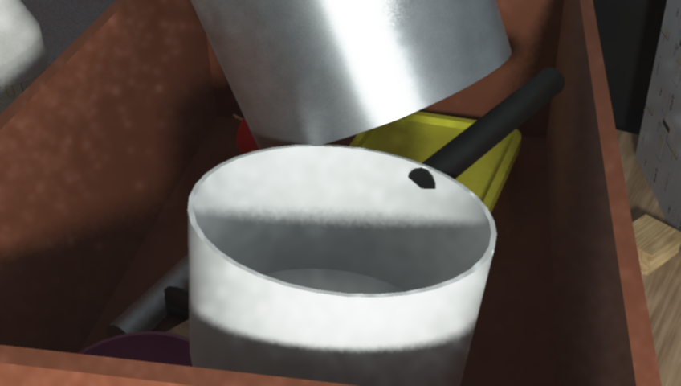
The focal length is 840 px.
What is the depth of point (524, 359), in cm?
66.0
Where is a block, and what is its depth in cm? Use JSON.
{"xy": [654, 243], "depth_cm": 74.2}
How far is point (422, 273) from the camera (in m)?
0.548
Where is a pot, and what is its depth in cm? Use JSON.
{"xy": [347, 248], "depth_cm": 57.0}
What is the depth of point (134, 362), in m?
0.373
